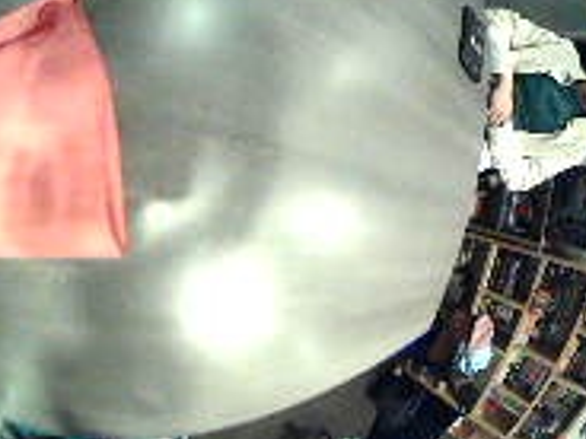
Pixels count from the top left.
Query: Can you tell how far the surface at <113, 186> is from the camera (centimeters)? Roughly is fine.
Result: 16 centimetres.
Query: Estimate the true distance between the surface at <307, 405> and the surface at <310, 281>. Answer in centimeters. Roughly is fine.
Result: 180 centimetres.
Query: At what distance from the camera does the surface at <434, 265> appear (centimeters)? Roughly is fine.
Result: 37 centimetres.
